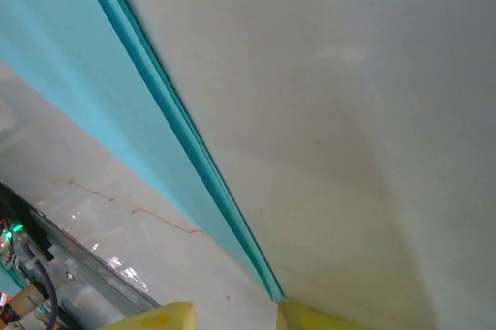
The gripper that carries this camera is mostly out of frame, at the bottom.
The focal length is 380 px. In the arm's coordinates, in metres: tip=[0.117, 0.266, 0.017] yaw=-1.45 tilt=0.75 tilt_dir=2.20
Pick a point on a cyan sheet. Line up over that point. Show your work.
Cyan sheet: at (51, 12)
Going straight down, the gripper lands at: (260, 294)
Error right in the picture ≈ -0.059 m
Error up in the picture ≈ 0.058 m
Picture right, in the arm's axes = (cos(yaw), sin(yaw)) = (cos(-1.45), sin(-1.45)) = (0.121, -0.993)
Picture up, in the arm's axes = (-sin(yaw), cos(yaw)) = (0.993, 0.121)
Move = error right × picture right + error up × picture up = -0.059 × (0.121, -0.993) + 0.058 × (0.993, 0.121) = (0.050, 0.066) m
Target = tip + move = (0.117, 0.266) + (0.050, 0.066) = (0.167, 0.332) m
Distance to move = √(0.050² + 0.066²) = 0.083 m
Lined up to begin with (within 0.02 m)? 0.083 ≥ 0.02, so no
